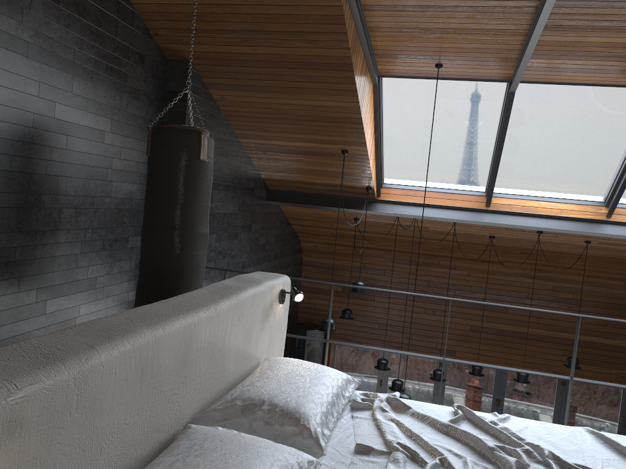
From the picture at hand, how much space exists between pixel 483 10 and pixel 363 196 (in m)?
3.06

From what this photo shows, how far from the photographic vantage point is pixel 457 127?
5.85 m

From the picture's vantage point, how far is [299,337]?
4.47m

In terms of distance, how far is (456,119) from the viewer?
5768mm

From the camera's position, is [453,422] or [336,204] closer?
[453,422]

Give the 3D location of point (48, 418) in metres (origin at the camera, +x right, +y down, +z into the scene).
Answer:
(-0.60, 0.42, 1.23)

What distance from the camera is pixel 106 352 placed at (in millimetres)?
1444

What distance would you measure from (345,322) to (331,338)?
0.36 metres

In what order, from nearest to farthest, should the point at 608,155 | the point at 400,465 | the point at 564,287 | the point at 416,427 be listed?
1. the point at 400,465
2. the point at 416,427
3. the point at 608,155
4. the point at 564,287

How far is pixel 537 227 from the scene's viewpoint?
6.19 m

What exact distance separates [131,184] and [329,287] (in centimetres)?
531

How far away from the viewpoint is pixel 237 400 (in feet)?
6.73

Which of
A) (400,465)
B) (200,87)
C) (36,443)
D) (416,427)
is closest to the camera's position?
(36,443)

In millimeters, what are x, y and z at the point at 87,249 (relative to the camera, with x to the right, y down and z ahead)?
(-1558, 111, 3750)

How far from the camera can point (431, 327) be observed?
872 cm

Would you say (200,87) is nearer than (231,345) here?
No

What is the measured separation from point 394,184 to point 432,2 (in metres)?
3.01

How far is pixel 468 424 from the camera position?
2413 mm

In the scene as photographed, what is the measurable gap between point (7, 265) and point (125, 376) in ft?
6.30

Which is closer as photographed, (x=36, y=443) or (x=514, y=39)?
(x=36, y=443)

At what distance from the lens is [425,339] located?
8.75m

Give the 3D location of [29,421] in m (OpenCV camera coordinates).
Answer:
(-0.61, 0.41, 1.17)

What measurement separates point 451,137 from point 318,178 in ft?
5.15
